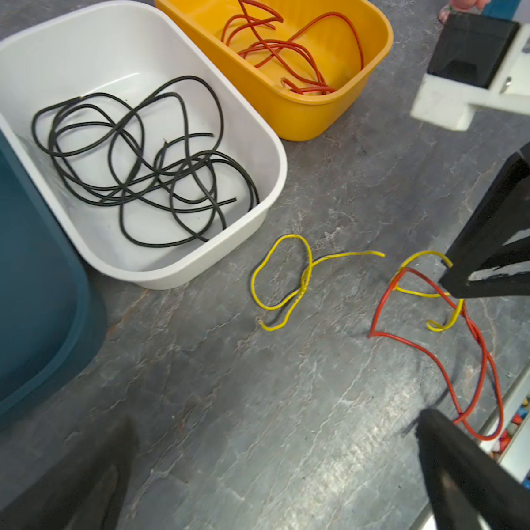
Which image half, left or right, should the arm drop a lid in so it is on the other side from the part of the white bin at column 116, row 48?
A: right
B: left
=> A
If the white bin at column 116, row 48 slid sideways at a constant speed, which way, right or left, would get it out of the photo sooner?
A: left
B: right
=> A
